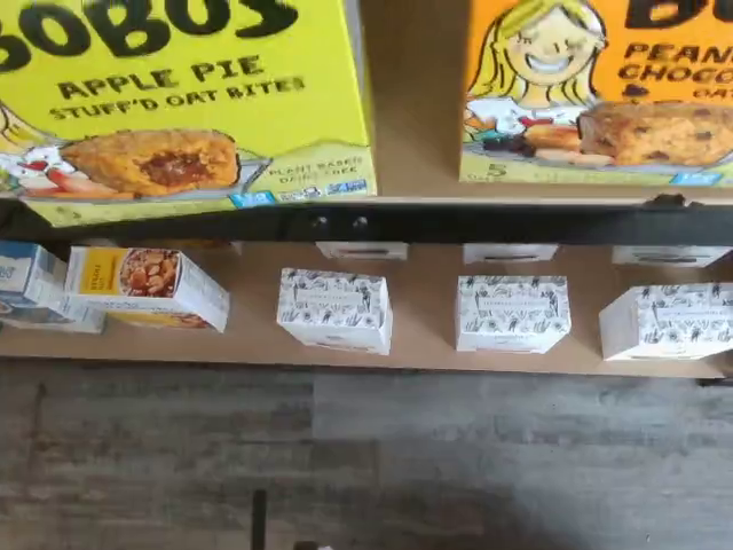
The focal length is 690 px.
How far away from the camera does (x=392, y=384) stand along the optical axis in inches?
40.38

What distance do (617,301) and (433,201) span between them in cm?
58.8

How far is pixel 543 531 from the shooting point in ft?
3.134

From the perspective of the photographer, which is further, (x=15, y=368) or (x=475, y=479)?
(x=15, y=368)

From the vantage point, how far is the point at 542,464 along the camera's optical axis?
0.976 m

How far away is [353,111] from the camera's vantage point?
0.827 ft

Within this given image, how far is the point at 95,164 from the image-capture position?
27.0 centimetres

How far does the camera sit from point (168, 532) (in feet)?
3.289

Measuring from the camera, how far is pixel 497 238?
365 mm

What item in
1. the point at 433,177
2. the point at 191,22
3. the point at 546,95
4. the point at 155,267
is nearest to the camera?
the point at 191,22

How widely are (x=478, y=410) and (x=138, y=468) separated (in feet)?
1.671

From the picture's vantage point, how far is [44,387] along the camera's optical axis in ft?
3.520

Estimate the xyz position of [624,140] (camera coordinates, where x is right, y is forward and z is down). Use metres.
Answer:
(0.095, 0.265, -0.056)

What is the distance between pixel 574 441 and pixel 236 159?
0.826 metres

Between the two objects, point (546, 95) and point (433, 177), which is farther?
point (433, 177)

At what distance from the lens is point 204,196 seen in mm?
303

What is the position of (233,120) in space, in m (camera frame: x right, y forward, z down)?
(-0.051, 0.248, -0.060)

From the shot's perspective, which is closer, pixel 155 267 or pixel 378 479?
pixel 155 267

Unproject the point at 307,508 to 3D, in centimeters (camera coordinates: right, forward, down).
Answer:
(-9.9, 99.3, 31.6)

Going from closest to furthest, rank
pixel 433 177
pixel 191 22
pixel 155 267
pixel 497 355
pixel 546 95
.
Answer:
pixel 191 22, pixel 546 95, pixel 433 177, pixel 155 267, pixel 497 355

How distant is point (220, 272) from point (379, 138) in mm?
730

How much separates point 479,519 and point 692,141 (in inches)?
31.49

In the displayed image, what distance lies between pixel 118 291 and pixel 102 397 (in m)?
0.328
